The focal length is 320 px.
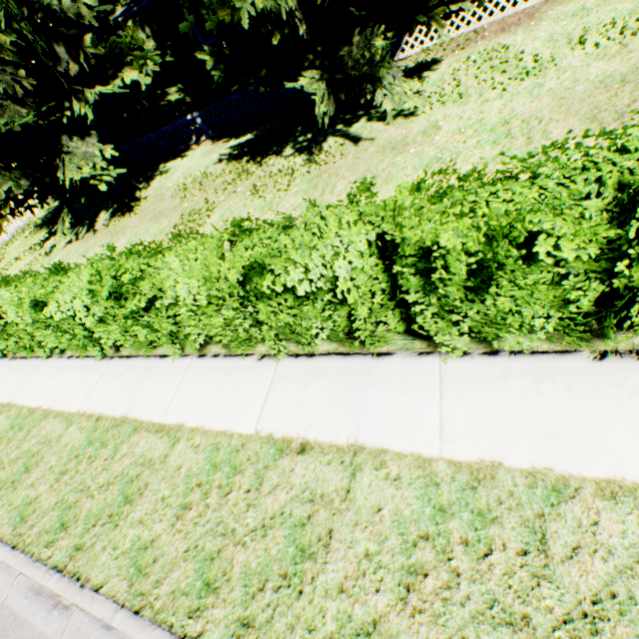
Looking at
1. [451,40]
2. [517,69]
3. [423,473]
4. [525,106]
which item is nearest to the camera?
[423,473]

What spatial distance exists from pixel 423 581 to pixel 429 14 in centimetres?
975

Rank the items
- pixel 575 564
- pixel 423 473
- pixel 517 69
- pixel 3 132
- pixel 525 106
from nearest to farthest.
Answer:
pixel 575 564
pixel 423 473
pixel 525 106
pixel 517 69
pixel 3 132

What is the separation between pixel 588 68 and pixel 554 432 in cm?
745

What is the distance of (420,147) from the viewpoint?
6.88 meters

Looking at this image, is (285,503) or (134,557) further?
(134,557)

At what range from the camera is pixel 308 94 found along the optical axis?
483 inches

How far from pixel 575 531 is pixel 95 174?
1396cm

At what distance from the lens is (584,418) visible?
112 inches

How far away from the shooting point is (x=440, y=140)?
22.1 feet

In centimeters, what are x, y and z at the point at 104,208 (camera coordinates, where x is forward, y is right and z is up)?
(1436, -967, 500)

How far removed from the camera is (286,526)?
3.27 metres

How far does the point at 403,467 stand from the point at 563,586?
4.41 feet

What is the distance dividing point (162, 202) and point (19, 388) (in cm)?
737

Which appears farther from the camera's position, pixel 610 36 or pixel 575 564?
pixel 610 36

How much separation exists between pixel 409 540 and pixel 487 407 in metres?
1.44

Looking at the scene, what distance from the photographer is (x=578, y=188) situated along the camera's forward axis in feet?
7.07

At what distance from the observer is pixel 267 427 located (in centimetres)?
406

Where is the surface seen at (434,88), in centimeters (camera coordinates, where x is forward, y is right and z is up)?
(838, 302, 606)

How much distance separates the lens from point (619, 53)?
6102mm

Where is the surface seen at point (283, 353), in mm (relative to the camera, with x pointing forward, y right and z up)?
(4531, -517, -489)

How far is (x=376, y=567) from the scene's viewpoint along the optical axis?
9.11ft
